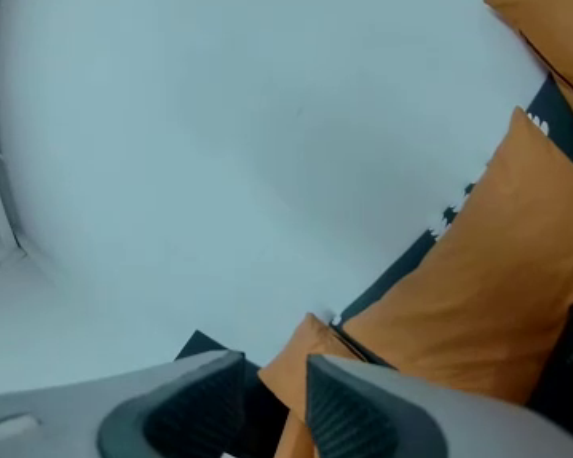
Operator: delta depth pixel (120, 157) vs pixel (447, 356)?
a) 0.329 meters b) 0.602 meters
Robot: a
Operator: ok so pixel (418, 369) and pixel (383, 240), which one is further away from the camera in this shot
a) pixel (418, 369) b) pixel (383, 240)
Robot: b
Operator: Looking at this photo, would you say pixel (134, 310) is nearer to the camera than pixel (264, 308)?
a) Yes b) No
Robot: b
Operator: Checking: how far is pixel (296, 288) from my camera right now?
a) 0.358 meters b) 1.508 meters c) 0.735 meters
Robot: c
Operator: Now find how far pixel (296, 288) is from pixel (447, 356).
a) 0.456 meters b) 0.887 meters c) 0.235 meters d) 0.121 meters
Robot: a
